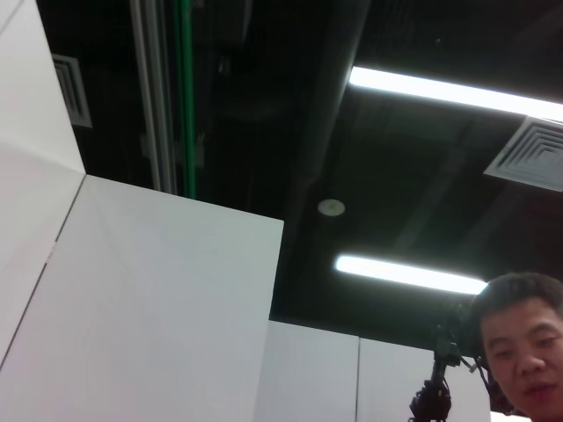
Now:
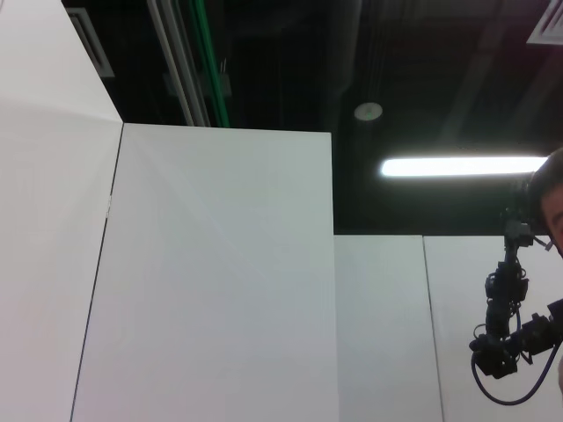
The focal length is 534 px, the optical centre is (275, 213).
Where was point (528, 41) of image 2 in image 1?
[484, 172]
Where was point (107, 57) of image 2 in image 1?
[89, 109]
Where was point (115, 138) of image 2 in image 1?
[73, 187]
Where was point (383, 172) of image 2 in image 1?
[337, 267]
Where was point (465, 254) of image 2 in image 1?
[397, 362]
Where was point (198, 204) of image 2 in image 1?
[141, 266]
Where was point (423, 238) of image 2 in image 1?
[360, 340]
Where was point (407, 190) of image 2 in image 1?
[357, 290]
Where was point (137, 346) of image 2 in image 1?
[45, 401]
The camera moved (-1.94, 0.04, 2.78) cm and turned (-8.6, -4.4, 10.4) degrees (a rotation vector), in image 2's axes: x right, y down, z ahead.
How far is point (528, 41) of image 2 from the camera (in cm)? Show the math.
Same point in image 1: (484, 172)
Lens distortion: small
Without the rotation = (484, 172) rotated by (8.6, 4.4, -10.4) degrees = (520, 44)
Parallax in x = 520 - 528 = -8 px, too small to triangulate
Depth: about 303.8 cm
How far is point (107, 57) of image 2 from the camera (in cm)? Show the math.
Same point in image 1: (89, 109)
Lens distortion: small
Without the rotation = (89, 109) rotated by (8.6, 4.4, -10.4) degrees = (105, 60)
Parallax in y = 60 - 57 = 3 px, too small to triangulate
Depth: about 287.1 cm
